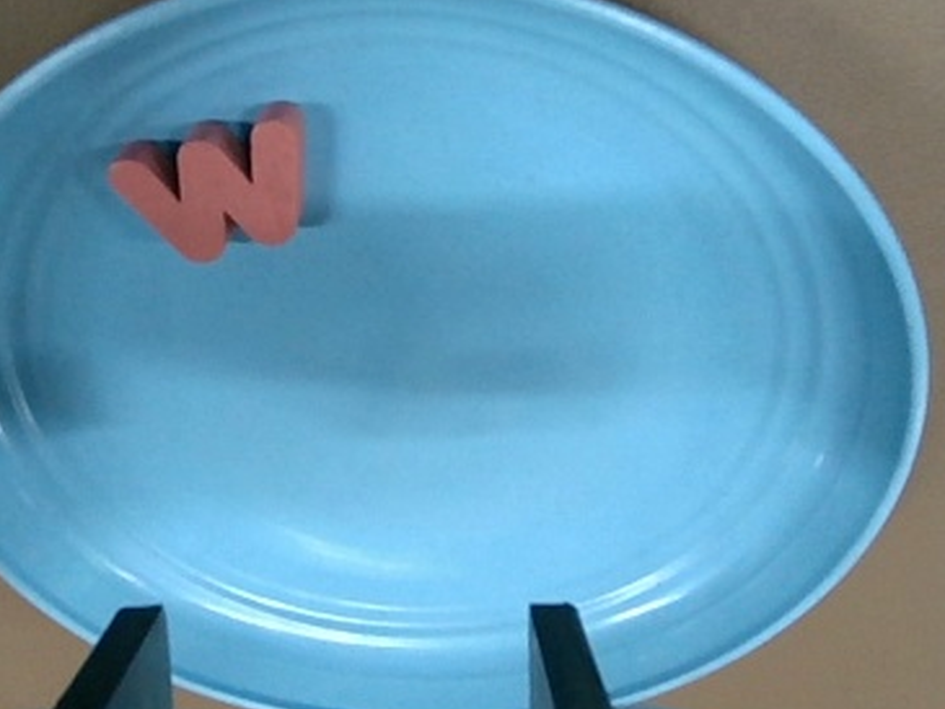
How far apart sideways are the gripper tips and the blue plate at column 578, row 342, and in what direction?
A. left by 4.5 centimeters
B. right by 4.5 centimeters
B. right by 4.5 centimeters
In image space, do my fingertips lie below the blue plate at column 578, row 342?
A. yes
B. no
A. yes
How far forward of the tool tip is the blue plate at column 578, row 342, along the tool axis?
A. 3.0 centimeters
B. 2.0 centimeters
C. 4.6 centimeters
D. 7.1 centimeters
C. 4.6 centimeters
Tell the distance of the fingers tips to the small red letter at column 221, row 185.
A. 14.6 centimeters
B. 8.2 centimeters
B. 8.2 centimeters
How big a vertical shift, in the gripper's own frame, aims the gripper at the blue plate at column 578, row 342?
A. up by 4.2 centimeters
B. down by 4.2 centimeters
A. up by 4.2 centimeters
